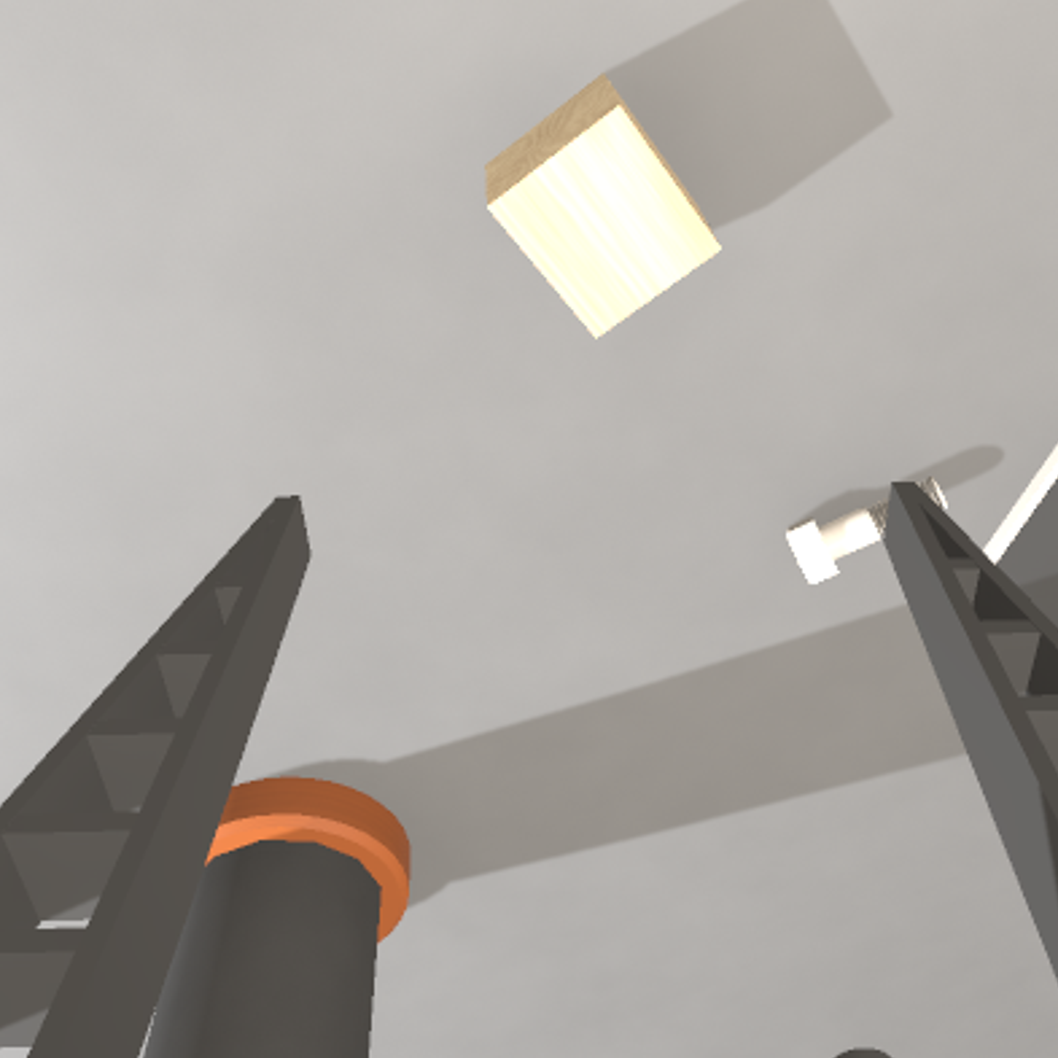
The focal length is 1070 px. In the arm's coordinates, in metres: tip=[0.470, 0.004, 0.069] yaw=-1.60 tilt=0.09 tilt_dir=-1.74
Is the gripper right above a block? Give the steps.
Block: pixel (598, 208)
Going straight down, the gripper lands at: (547, 240)
Error right in the picture ≈ 0.013 m
Error up in the picture ≈ 0.007 m
Picture right, in the arm's axes = (cos(yaw), sin(yaw)) = (cos(-1.60), sin(-1.60)) = (-0.029, -1.000)
Picture up, in the arm's axes = (-sin(yaw), cos(yaw)) = (1.000, -0.029)
Move = error right · picture right + error up · picture up = 0.013 · (-0.029, -1.000) + 0.007 · (1.000, -0.029) = (0.007, -0.013) m
Goal = tip + move = (0.470, 0.004) + (0.007, -0.013) = (0.477, -0.009) m
Length of the move = √(0.007² + (-0.013)²) = 0.015 m
Lined up (within 0.02 m)? 0.015 < 0.02, so yes
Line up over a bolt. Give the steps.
Bolt: pixel (843, 534)
Going straight down, the gripper lands at: (547, 240)
Error right in the picture ≈ 0.092 m
Error up in the picture ≈ -0.111 m
Picture right, in the arm's axes = (cos(yaw), sin(yaw)) = (cos(-1.60), sin(-1.60)) = (-0.029, -1.000)
Picture up, in the arm's axes = (-sin(yaw), cos(yaw)) = (1.000, -0.029)
Move = error right · picture right + error up · picture up = 0.092 · (-0.029, -1.000) + (-0.111) · (1.000, -0.029) = (-0.114, -0.089) m
Goal = tip + move = (0.470, 0.004) + (-0.114, -0.089) = (0.356, -0.085) m
Length of the move = √((-0.114)² + (-0.089)²) = 0.145 m
Lined up before moving (within 0.02 m)? 0.145 ≥ 0.02, so no
